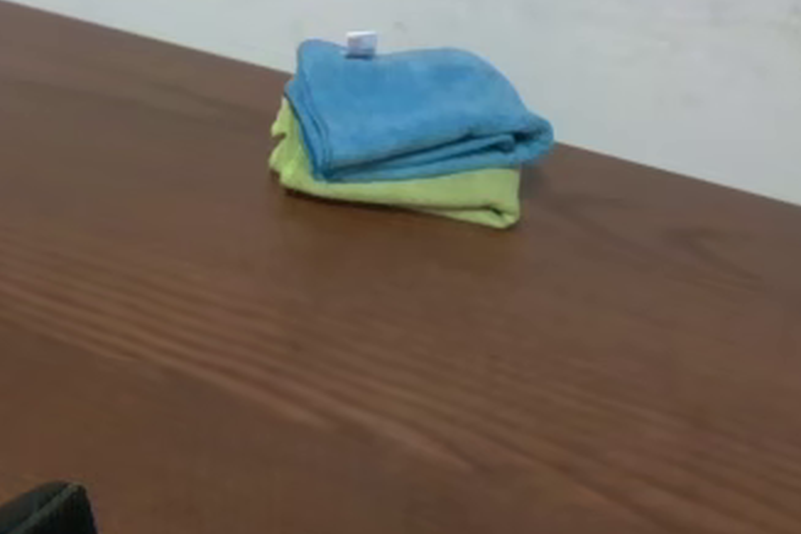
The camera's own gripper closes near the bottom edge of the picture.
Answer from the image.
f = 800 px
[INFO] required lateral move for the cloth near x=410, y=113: left
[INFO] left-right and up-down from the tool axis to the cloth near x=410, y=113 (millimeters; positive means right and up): -30, -68
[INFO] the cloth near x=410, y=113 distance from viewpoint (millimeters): 486
